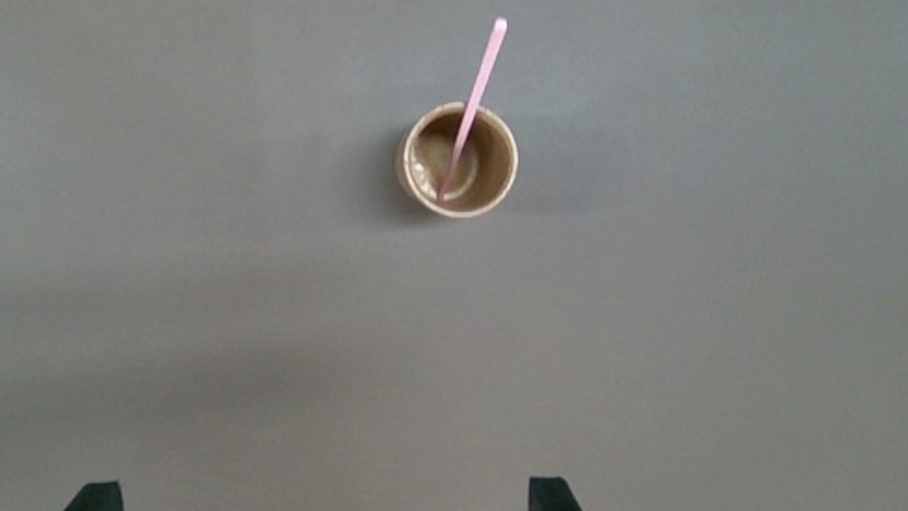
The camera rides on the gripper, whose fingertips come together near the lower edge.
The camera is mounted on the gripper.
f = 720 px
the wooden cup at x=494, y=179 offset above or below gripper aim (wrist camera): 2.1 in up.
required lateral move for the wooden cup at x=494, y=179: Right.
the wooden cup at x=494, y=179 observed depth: 22.7 in.
